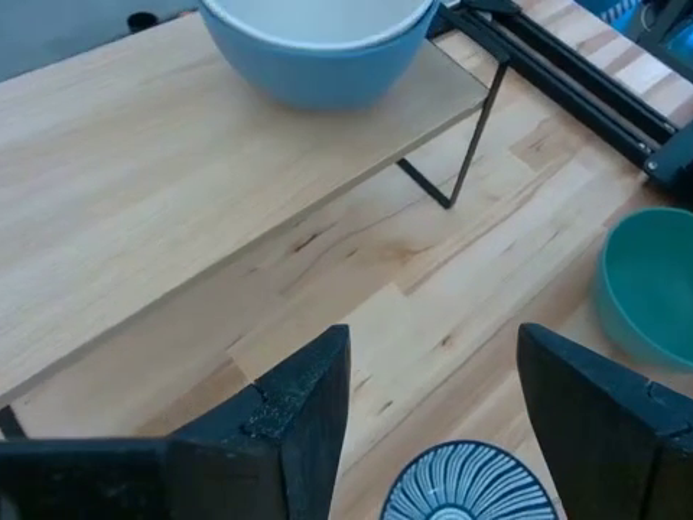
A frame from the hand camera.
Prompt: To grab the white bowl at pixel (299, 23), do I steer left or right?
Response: left

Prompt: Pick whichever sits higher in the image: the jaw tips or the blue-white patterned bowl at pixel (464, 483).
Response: The jaw tips.

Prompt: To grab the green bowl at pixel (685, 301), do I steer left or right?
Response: right

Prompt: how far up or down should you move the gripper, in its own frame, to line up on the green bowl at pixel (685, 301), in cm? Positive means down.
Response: 13.4

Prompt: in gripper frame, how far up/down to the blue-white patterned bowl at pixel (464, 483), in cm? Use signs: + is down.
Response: 21.0

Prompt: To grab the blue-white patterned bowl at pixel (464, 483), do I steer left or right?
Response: right

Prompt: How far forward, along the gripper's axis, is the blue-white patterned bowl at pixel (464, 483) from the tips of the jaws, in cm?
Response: 16.8

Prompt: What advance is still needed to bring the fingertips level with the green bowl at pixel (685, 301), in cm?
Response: 32.2

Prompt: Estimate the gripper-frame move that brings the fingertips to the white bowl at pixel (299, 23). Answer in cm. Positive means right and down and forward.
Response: -7.5, -10.2, 25.8

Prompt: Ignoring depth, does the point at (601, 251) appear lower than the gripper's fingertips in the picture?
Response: Nope.

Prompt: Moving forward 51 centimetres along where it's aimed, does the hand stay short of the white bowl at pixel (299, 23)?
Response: Nope.

